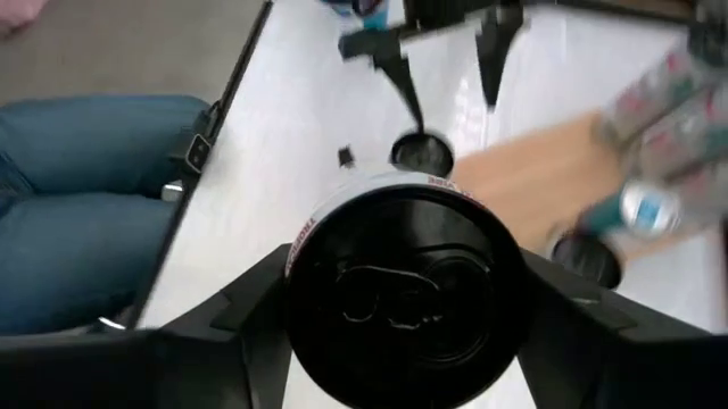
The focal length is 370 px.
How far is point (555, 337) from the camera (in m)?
0.078
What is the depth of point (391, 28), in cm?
30.8
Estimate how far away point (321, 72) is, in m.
0.590
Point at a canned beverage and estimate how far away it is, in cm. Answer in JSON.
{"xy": [680, 75], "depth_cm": 36.7}
